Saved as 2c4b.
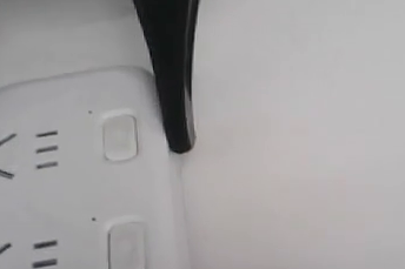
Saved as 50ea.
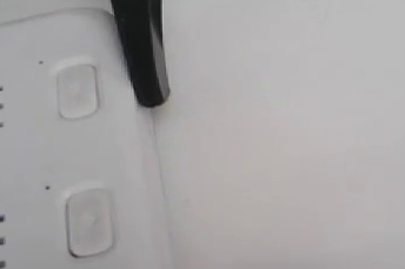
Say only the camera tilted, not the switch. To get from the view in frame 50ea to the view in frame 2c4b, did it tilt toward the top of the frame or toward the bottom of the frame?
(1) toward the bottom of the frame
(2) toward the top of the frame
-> (1)
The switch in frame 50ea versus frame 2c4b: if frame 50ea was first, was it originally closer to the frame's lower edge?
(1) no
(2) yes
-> (2)
